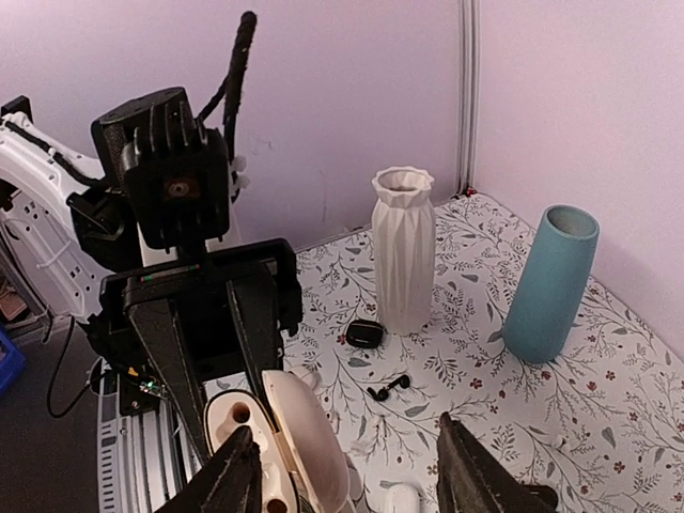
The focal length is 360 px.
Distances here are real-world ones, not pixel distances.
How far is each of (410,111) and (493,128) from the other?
18.3cm

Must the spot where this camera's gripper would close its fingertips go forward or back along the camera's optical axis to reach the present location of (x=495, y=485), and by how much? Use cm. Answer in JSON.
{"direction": "back", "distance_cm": 3.4}

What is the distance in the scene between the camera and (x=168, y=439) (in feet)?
1.39

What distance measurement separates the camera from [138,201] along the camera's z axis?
110 mm

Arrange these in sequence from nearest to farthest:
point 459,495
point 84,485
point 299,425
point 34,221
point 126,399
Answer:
1. point 459,495
2. point 299,425
3. point 34,221
4. point 84,485
5. point 126,399

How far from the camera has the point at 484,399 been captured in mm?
432

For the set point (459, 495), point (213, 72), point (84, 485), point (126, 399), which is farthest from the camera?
point (213, 72)

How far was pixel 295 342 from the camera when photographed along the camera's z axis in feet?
1.78

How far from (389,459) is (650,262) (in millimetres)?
493

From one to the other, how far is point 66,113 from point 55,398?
19.23 inches

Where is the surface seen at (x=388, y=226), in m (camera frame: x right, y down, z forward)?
(0.052, -0.032, 0.416)

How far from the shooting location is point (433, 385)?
1.514 feet

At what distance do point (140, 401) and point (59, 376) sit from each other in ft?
0.73

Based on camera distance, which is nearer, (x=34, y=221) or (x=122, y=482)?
(x=34, y=221)

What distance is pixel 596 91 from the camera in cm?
43.7

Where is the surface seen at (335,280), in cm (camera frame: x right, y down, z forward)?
(-1.4, 4.6, 64.3)

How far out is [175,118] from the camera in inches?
4.06

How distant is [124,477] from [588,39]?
36.73 inches

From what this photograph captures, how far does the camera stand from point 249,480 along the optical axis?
82 mm

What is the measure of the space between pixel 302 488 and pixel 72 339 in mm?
719

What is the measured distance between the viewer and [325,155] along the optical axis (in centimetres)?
69.2

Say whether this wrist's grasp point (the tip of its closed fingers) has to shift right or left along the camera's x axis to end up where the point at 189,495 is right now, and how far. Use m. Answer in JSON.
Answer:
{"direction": "left", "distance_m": 0.032}

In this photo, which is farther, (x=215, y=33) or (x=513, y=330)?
(x=215, y=33)

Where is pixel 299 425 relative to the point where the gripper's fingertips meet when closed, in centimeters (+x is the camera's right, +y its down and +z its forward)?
(-1.4, -0.2, 0.6)

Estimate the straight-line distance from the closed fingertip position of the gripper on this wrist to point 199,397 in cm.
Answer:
6.3

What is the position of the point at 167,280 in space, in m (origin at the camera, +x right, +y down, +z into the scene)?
(-0.080, 0.012, 0.152)
